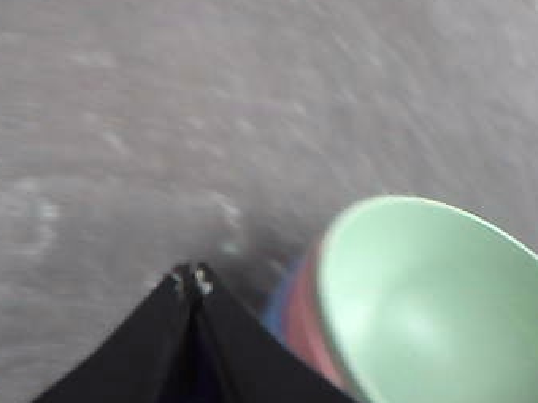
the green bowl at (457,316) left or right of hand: right
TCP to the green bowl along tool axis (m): 0.221
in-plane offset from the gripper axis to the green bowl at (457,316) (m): 0.145 to the right, 0.155 down
